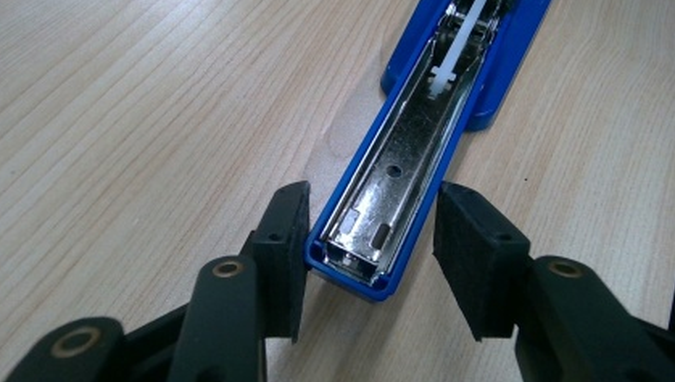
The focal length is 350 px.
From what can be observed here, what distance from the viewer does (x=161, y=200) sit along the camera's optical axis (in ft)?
0.429

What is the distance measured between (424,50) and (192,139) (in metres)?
0.095

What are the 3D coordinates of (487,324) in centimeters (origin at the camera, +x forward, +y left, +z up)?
(7.5, -3.2, -2.9)

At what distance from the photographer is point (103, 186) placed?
5.23 inches

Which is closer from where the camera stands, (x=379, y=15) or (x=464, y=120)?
(x=464, y=120)

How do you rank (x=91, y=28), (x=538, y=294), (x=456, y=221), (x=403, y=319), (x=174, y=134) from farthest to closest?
(x=91, y=28) → (x=174, y=134) → (x=403, y=319) → (x=456, y=221) → (x=538, y=294)

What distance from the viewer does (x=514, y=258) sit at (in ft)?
0.223

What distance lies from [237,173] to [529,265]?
0.343 feet

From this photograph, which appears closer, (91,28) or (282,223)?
(282,223)

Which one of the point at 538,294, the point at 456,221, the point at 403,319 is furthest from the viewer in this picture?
the point at 403,319

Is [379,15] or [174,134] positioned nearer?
[174,134]

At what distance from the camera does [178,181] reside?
13.4cm

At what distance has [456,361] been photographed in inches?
4.36

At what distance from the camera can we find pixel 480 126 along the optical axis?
0.139m

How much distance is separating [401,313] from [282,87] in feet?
0.340

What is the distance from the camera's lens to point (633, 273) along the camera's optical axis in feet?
0.402

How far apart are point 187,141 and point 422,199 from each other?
10.3 cm

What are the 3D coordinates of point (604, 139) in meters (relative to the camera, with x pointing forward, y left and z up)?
(0.144, -0.111, 0.021)

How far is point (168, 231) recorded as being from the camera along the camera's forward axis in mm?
126

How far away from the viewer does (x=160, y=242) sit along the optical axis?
0.409 ft

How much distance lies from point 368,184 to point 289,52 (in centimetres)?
10.4

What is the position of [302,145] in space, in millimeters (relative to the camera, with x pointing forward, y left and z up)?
(141, 14, 18)

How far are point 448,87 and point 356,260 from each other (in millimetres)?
58
